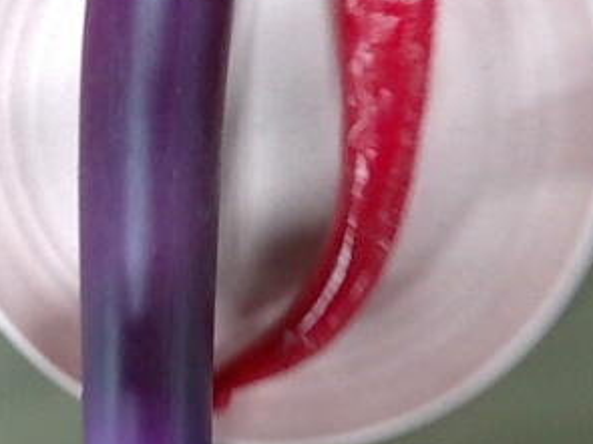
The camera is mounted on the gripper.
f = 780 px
Operator: How much distance separates the camera from the plate at column 521, row 65 (centimetres)? A rough figure will do.
Robot: about 23 centimetres
Operator: How much distance separates the camera from the eggplant at column 155, row 203 (centimetres)? A rough figure will do.
Robot: about 20 centimetres
Operator: How much distance separates the camera from the spot at column 45, row 298 (centimetres)? A rough figure will do.
Robot: about 24 centimetres
Operator: How much distance separates the camera from the spot at column 240, row 312 (centimetres)? A rough figure will do.
Robot: about 25 centimetres
Operator: How much distance separates the camera from the spot at column 230, row 1 (centimetres)? A rough figure will do.
Robot: about 21 centimetres
Operator: How much distance separates the camera from the spot at column 581, row 256 (centimetres)? A rough figure will do.
Robot: about 23 centimetres
Operator: depth of the spot at column 589, row 125
I need it in centimetres. A rough figure will do.
Robot: about 22 centimetres
